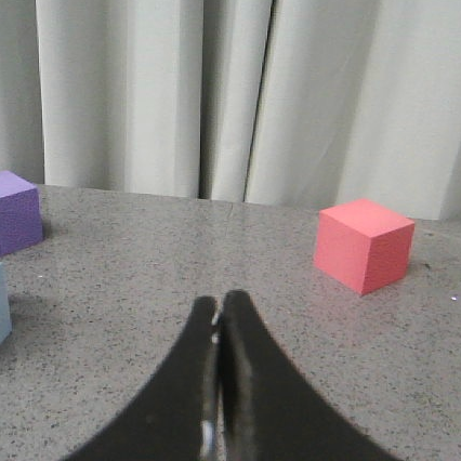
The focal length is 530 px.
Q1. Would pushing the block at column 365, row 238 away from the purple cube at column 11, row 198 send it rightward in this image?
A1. yes

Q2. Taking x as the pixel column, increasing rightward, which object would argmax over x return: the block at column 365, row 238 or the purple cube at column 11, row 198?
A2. the block

